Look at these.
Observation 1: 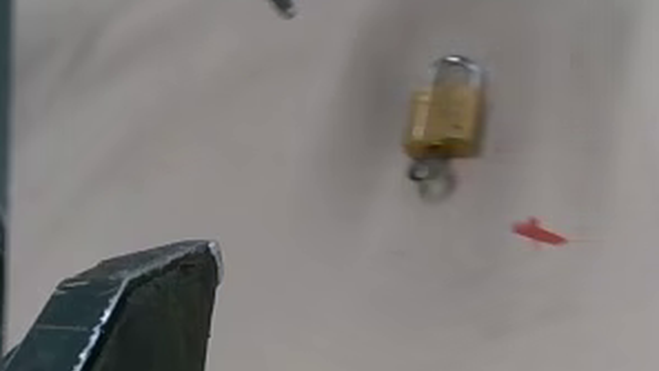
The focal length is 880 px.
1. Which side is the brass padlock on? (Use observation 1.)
right
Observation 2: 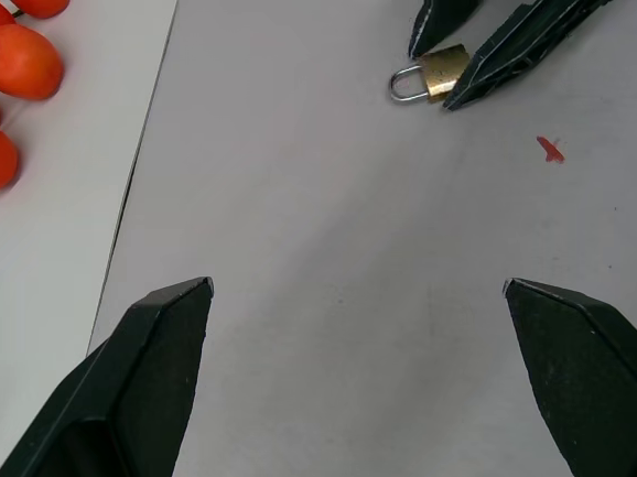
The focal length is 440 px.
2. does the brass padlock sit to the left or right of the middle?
right
